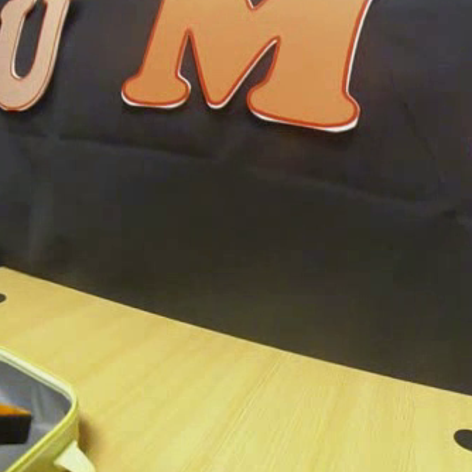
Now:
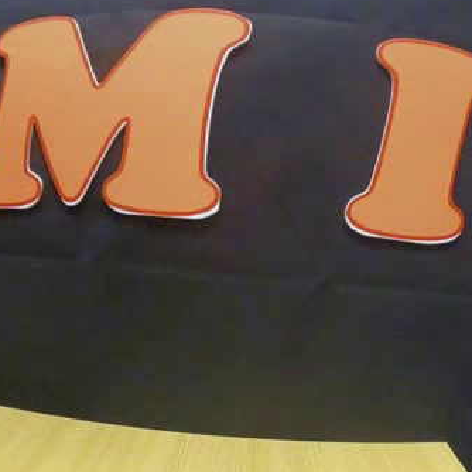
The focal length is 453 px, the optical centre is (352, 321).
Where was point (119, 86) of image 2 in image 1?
[273, 10]
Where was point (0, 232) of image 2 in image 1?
[141, 129]
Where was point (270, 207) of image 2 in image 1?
[405, 130]
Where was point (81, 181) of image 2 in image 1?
[228, 87]
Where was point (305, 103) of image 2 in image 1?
[449, 42]
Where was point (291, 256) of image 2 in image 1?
[421, 182]
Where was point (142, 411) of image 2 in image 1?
[244, 319]
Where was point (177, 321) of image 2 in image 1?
[298, 232]
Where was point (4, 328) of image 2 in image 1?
[126, 222]
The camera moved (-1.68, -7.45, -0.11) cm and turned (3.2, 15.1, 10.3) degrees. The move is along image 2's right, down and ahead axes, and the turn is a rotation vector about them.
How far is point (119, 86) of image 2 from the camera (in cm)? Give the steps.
In image 1: (273, 10)
Lens distortion: too large to triangulate
Estimated depth ~ 41.5 cm
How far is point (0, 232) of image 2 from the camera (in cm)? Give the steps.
In image 1: (141, 129)
Lens distortion: too large to triangulate
Estimated depth ~ 46.2 cm
